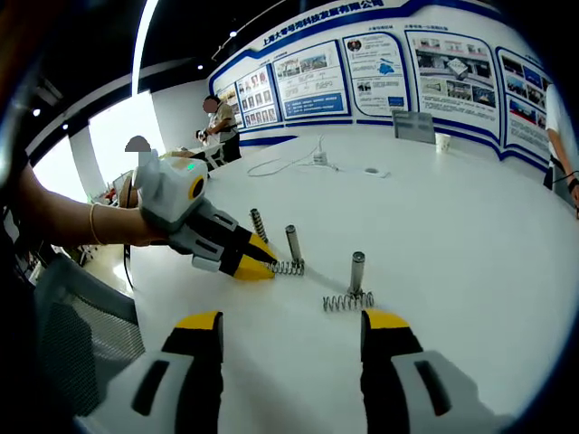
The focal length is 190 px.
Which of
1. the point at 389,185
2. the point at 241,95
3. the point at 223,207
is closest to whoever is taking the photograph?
the point at 389,185

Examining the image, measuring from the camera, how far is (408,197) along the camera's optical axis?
332 millimetres

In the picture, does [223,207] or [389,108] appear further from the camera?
[389,108]

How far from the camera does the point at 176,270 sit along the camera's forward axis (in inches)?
10.50

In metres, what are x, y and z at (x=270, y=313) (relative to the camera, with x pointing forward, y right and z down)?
(0.186, -0.024, 0.096)

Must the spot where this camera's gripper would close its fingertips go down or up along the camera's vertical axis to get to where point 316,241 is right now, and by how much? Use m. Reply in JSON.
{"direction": "up", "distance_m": 0.035}

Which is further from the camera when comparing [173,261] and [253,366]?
[173,261]

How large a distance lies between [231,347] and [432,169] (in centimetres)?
62.9

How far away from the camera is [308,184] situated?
0.456 m

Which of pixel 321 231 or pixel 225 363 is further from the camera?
pixel 321 231

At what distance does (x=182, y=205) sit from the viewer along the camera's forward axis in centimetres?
16.5

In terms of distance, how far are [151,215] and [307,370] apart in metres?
0.211

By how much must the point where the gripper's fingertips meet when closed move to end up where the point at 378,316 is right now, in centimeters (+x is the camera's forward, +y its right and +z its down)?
(-4.7, 3.8, -1.6)

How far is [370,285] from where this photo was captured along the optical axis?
0.633ft

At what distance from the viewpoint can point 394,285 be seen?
184mm

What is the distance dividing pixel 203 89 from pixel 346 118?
154.54 inches

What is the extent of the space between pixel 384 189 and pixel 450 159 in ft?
1.486

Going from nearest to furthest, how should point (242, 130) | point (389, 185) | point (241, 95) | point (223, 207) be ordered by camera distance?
point (389, 185), point (223, 207), point (241, 95), point (242, 130)

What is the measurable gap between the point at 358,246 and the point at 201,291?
223 mm

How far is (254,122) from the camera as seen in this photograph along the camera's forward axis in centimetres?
333.4

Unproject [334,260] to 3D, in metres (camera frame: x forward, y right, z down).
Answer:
(0.236, 0.053, 0.047)

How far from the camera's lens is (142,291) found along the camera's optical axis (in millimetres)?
230

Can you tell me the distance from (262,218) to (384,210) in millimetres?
225

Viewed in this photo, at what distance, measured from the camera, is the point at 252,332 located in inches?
6.63

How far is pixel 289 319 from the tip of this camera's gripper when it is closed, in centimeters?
6.3

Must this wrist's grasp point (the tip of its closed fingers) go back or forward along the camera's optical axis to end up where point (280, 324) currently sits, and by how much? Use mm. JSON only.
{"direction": "forward", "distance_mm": 48}

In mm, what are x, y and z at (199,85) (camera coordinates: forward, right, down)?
(3461, -2379, -3527)
